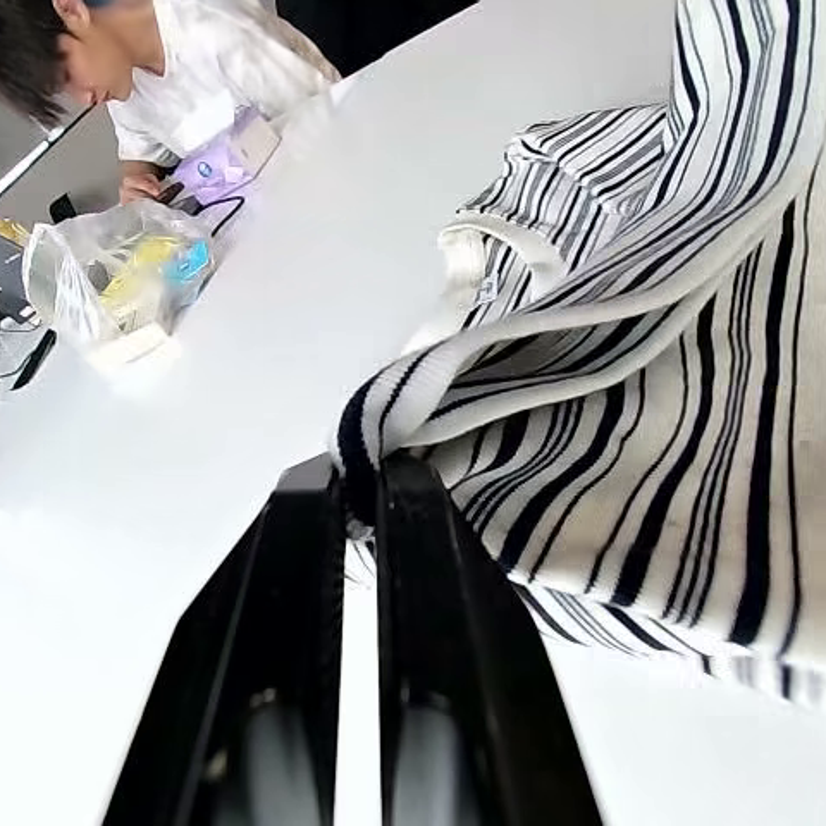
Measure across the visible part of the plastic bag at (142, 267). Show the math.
True span ≈ 19.6 cm
Opposite edges: (26, 292), (211, 253)
Span in pixels = √((211 − 26)² + (292 − 253)²) = 189 px
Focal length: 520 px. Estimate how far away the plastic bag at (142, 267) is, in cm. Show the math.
Depth = focal length × true span / span in pixels = 520 × 19.6 / 189 = 53.9 cm
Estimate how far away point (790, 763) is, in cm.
12.5
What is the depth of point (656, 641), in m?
0.139
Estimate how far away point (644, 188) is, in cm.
24.5
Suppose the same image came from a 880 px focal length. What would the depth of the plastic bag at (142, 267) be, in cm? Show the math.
Depth = focal length × true span / span in pixels = 880 × 19.6 / 189 = 91.3 cm
